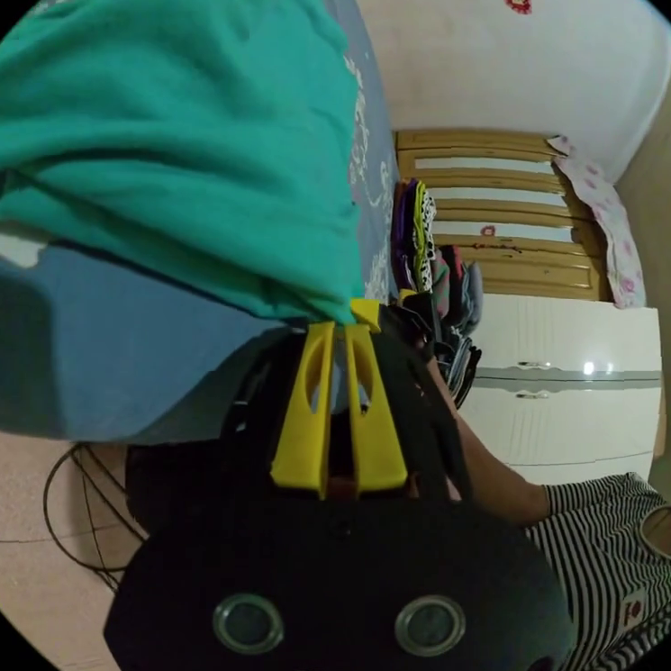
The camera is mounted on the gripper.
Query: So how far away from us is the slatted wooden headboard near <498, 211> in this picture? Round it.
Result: 2.0 m
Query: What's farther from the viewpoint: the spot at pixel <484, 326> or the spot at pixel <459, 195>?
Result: the spot at pixel <459, 195>
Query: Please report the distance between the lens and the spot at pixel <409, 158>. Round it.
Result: 2.4 m
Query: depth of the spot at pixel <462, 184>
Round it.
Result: 2.2 m
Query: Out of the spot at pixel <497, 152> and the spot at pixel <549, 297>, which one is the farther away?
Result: the spot at pixel <497, 152>
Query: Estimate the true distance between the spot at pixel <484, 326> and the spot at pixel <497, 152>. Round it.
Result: 2.1 m
